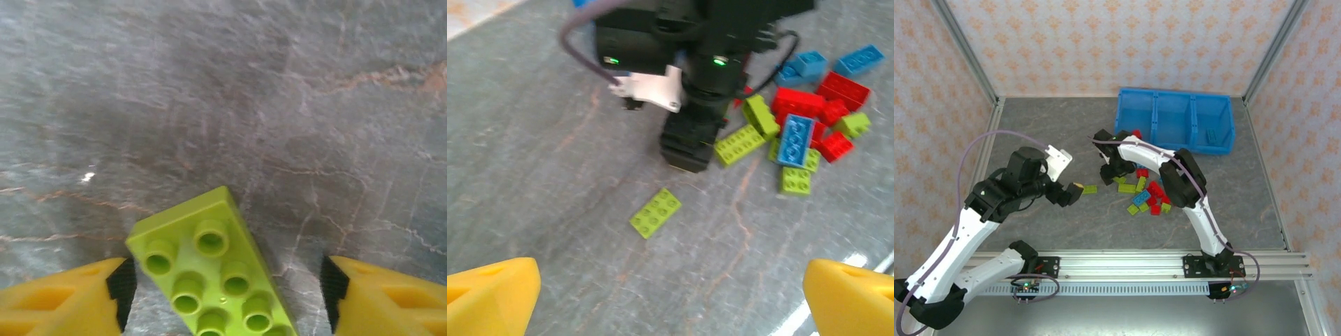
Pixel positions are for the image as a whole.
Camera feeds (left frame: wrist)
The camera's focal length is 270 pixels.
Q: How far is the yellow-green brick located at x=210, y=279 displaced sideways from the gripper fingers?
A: left by 0.5 centimetres
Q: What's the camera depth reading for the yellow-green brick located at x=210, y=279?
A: approximately 8.2 centimetres
